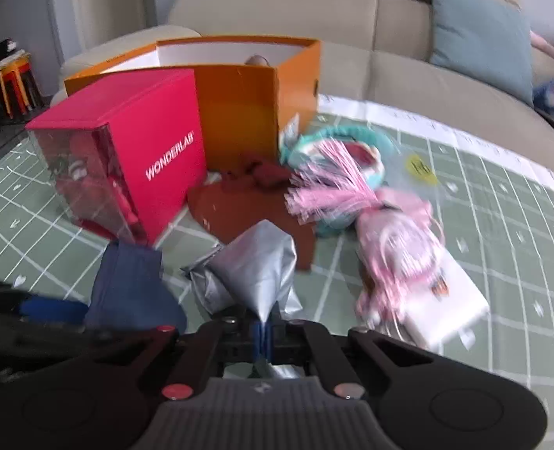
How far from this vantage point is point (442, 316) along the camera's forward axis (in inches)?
6.60

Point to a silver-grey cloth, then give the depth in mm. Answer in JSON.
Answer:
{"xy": [257, 272], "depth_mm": 127}

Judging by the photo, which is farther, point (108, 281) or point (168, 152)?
point (168, 152)

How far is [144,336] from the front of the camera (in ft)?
0.259

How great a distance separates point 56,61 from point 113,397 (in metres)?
2.669

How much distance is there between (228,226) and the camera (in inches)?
9.10

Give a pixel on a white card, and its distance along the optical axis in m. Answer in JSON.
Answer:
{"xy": [452, 305], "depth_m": 0.172}

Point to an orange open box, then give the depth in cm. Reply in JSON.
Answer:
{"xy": [253, 104], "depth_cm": 23.2}

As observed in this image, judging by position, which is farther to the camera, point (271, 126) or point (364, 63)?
point (364, 63)

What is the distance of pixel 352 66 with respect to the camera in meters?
0.652

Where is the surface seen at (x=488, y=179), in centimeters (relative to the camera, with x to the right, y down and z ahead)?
(28.6, -6.5, 31.7)

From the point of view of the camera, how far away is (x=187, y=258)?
0.217 meters

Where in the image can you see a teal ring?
(347, 139)

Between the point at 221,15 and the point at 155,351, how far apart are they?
1.346 meters

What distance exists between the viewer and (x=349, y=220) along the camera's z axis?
0.219 metres

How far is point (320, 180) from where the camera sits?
0.719 feet

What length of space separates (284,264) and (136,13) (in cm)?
315.8

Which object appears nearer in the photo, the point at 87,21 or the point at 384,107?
the point at 384,107

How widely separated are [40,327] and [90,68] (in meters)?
0.376

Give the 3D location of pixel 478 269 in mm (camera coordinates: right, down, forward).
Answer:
(178, 37, 212)

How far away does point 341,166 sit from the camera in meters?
0.225
